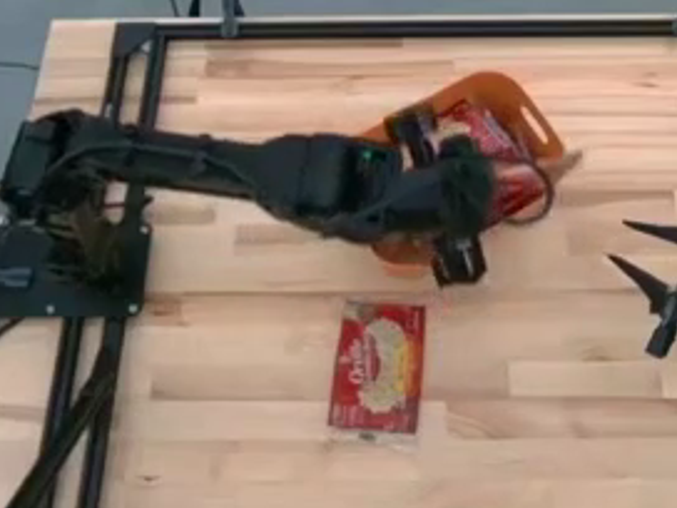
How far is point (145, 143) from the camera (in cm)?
64.2
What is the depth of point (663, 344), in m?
0.801
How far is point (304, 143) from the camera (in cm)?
65.2
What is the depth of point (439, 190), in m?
0.635
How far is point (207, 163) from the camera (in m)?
0.642
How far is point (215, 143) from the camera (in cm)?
65.0
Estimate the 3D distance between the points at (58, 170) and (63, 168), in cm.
0.7
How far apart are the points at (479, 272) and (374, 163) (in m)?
0.169
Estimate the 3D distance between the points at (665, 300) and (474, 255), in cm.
21.3
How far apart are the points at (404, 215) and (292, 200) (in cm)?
9.3
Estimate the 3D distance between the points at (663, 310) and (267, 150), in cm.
44.2
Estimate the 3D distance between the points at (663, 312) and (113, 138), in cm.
55.7
